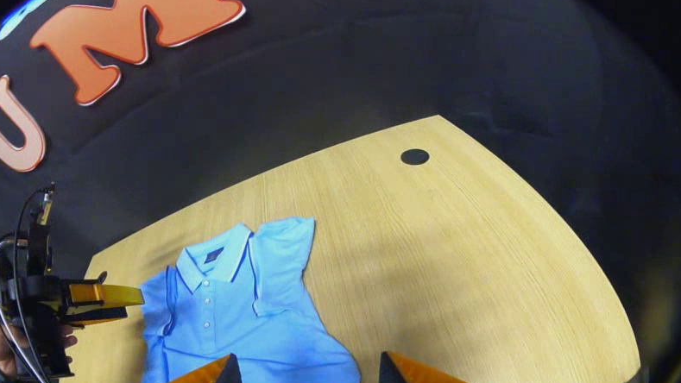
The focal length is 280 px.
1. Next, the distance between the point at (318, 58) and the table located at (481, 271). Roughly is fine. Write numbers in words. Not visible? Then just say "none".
Forty-four centimetres
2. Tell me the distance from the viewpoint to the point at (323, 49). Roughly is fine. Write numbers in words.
Forty-one centimetres
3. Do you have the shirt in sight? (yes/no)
Yes
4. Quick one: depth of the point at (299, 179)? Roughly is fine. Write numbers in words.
Fifty-four centimetres
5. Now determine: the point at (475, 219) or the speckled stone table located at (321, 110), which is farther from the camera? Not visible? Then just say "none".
none
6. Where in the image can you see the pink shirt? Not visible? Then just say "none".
none
